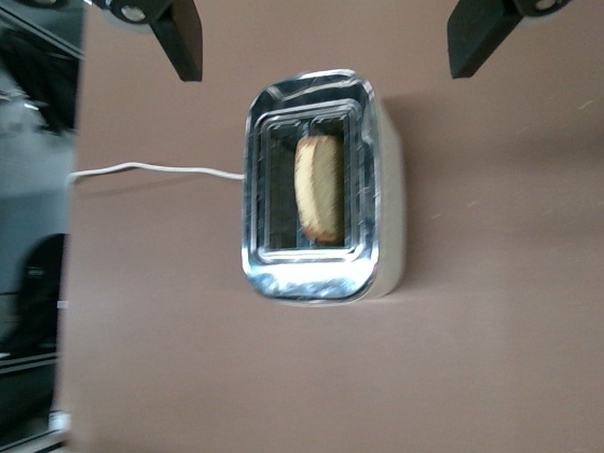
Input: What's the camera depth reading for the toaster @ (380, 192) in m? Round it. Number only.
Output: 0.41
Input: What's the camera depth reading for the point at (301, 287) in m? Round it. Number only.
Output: 0.43
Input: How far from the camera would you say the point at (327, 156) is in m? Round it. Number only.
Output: 0.42
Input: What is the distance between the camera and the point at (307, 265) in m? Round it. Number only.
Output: 0.43
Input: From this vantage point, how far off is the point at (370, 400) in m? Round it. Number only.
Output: 0.56
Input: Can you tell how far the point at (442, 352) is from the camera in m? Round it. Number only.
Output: 0.54
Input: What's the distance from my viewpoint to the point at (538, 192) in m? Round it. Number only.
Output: 0.52
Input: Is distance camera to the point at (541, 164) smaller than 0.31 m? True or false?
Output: False
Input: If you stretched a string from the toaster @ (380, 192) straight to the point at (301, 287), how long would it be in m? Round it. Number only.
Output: 0.12
